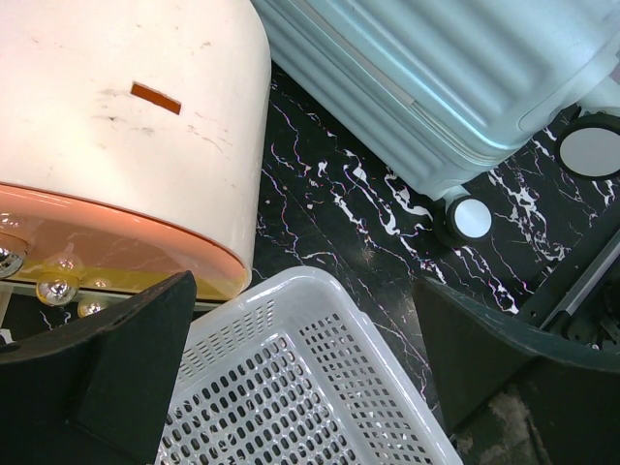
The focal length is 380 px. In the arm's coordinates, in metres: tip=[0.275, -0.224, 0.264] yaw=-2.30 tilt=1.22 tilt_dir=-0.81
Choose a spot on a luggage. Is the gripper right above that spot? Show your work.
Luggage: pixel (444, 84)
Going straight down, the gripper lands at: (254, 333)
Gap right in the picture ≈ 0.139 m
Gap up in the picture ≈ 0.202 m
Picture right, in the arm's axes = (cos(yaw), sin(yaw)) = (cos(-2.30), sin(-2.30)) = (-0.666, -0.746)
Picture up, in the arm's axes = (-sin(yaw), cos(yaw)) = (0.746, -0.666)
Move = gap right · picture right + gap up · picture up = 0.139 · (-0.666, -0.746) + 0.202 · (0.746, -0.666) = (0.058, -0.238) m
Target = tip + move = (0.275, -0.224) + (0.058, -0.238) = (0.333, -0.462) m
Distance to move = √(0.058² + (-0.238)²) = 0.245 m
Lined up (within 0.02 m)? 0.245 ≥ 0.02, so no
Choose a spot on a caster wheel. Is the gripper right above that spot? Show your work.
Caster wheel: pixel (588, 144)
Going straight down, the gripper lands at: (254, 333)
Gap right in the picture ≈ 0.231 m
Gap up in the picture ≈ 0.133 m
Picture right, in the arm's axes = (cos(yaw), sin(yaw)) = (cos(-2.30), sin(-2.30)) = (-0.666, -0.746)
Picture up, in the arm's axes = (-sin(yaw), cos(yaw)) = (0.746, -0.666)
Move = gap right · picture right + gap up · picture up = 0.231 · (-0.666, -0.746) + 0.133 · (0.746, -0.666) = (-0.055, -0.261) m
Target = tip + move = (0.275, -0.224) + (-0.055, -0.261) = (0.220, -0.485) m
Distance to move = √((-0.055)² + (-0.261)²) = 0.267 m
Lined up (within 0.02 m)? 0.267 ≥ 0.02, so no
